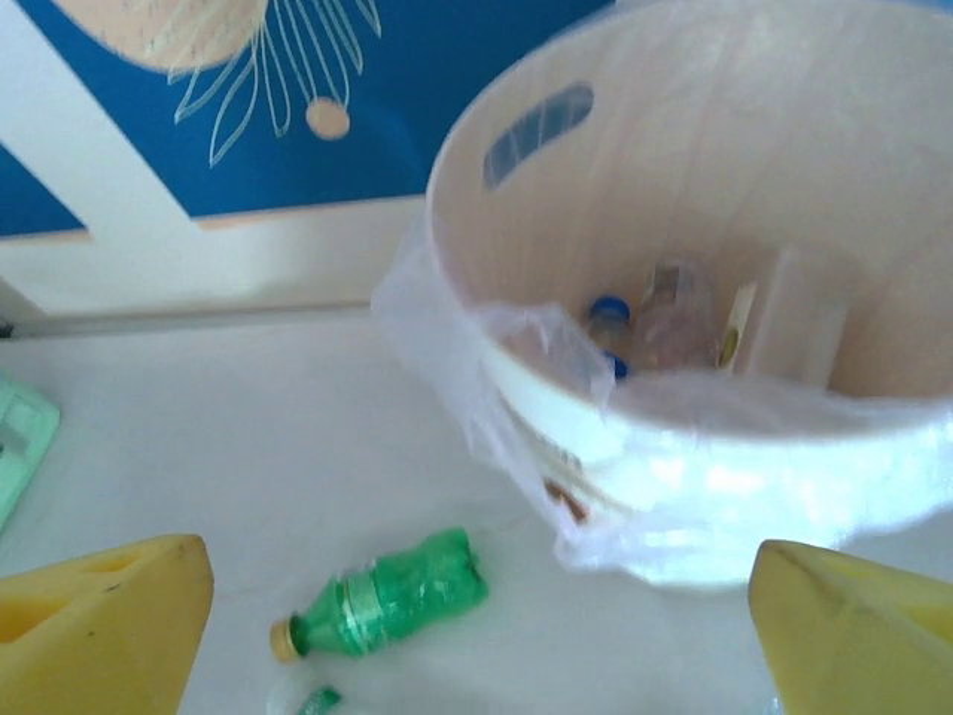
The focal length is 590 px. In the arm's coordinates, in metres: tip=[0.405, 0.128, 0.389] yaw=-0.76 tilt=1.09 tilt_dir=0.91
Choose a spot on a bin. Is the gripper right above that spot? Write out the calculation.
Bin: pixel (493, 209)
Spot straight below the gripper: below the image
Gap right in the image ≈ -0.017 m
Gap up in the image ≈ 0.232 m
Image right, in the arm's axes = (cos(yaw), sin(yaw)) = (cos(-0.76), sin(-0.76)) = (0.725, -0.689)
Image up, in the arm's axes = (-sin(yaw), cos(yaw)) = (0.689, 0.725)
Move = gap right · image right + gap up · image up = -0.017 · (0.725, -0.689) + 0.232 · (0.689, 0.725) = (0.148, 0.180) m
Target = tip + move = (0.405, 0.128) + (0.148, 0.180) = (0.553, 0.308) m
Distance to move = √(0.148² + 0.180²) = 0.233 m
Lined up (within 0.02 m)? 0.233 ≥ 0.02, so no
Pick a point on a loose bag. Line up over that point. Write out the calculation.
Loose bag: pixel (447, 358)
Spot straight below the gripper: below the image
Gap right in the image ≈ -0.035 m
Gap up in the image ≈ 0.118 m
Image right, in the arm's axes = (cos(yaw), sin(yaw)) = (cos(-0.76), sin(-0.76)) = (0.725, -0.689)
Image up, in the arm's axes = (-sin(yaw), cos(yaw)) = (0.689, 0.725)
Move = gap right · image right + gap up · image up = -0.035 · (0.725, -0.689) + 0.118 · (0.689, 0.725) = (0.056, 0.110) m
Target = tip + move = (0.405, 0.128) + (0.056, 0.110) = (0.461, 0.238) m
Distance to move = √(0.056² + 0.110²) = 0.123 m
Lined up already (within 0.02 m)? 0.123 ≥ 0.02, so no
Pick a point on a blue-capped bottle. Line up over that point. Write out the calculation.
Blue-capped bottle: pixel (609, 316)
Spot straight below the gripper: below the image
Gap right in the image ≈ 0.048 m
Gap up in the image ≈ 0.263 m
Image right, in the arm's axes = (cos(yaw), sin(yaw)) = (cos(-0.76), sin(-0.76)) = (0.725, -0.689)
Image up, in the arm's axes = (-sin(yaw), cos(yaw)) = (0.689, 0.725)
Move = gap right · image right + gap up · image up = 0.048 · (0.725, -0.689) + 0.263 · (0.689, 0.725) = (0.216, 0.158) m
Target = tip + move = (0.405, 0.128) + (0.216, 0.158) = (0.621, 0.286) m
Distance to move = √(0.216² + 0.158²) = 0.268 m
Lined up already (within 0.02 m)? 0.268 ≥ 0.02, so no
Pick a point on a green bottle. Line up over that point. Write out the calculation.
Green bottle: pixel (390, 598)
Spot straight below the gripper: below the image
Gap right in the image ≈ -0.124 m
Gap up in the image ≈ 0.071 m
Image right, in the arm's axes = (cos(yaw), sin(yaw)) = (cos(-0.76), sin(-0.76)) = (0.725, -0.689)
Image up, in the arm's axes = (-sin(yaw), cos(yaw)) = (0.689, 0.725)
Move = gap right · image right + gap up · image up = -0.124 · (0.725, -0.689) + 0.071 · (0.689, 0.725) = (-0.041, 0.137) m
Target = tip + move = (0.405, 0.128) + (-0.041, 0.137) = (0.364, 0.265) m
Distance to move = √((-0.041)² + 0.137²) = 0.143 m
Lined up already (within 0.02 m)? 0.143 ≥ 0.02, so no
